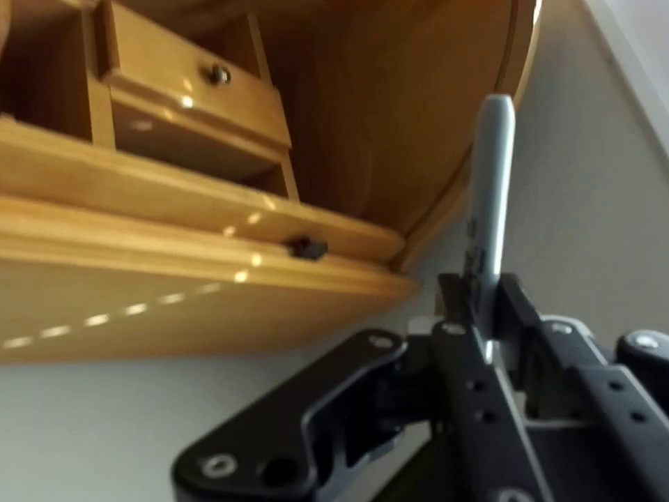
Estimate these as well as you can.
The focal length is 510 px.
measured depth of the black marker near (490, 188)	14.7 cm
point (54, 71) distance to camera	51.5 cm
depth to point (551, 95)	59.7 cm
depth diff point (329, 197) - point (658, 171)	23.1 cm
